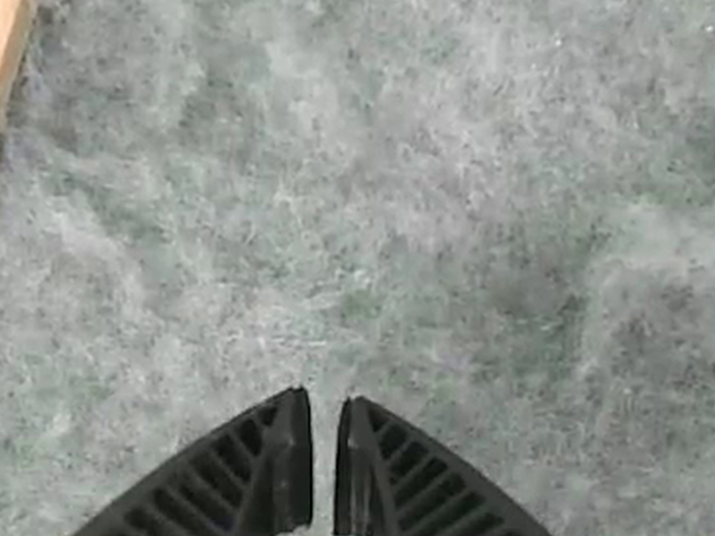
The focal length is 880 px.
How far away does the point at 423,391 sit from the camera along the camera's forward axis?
0.161 meters

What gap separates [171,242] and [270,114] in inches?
1.13

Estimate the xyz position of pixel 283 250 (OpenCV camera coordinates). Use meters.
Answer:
(-0.013, -0.003, 0.160)

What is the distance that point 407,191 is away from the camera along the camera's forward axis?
0.161 m

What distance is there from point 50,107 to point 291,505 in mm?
84

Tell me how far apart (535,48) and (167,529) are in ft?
0.353

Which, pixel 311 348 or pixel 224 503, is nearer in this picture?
pixel 224 503

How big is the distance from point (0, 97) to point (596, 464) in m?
0.124

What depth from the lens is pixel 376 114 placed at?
0.526 ft

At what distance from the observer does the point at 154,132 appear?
158 mm

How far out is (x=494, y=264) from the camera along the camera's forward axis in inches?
6.37

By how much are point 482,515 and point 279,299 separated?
0.224ft

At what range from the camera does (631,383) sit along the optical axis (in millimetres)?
163

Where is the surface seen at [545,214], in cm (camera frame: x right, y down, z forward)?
(3.5, -1.0, 16.2)

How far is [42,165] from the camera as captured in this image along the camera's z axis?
157 millimetres

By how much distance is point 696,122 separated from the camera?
163 mm

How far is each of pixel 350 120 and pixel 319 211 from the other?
0.057 ft

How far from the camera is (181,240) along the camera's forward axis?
0.159 metres

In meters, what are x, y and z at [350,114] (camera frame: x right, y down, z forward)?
(-0.001, -0.028, 0.160)

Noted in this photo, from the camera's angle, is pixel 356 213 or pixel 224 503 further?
pixel 356 213
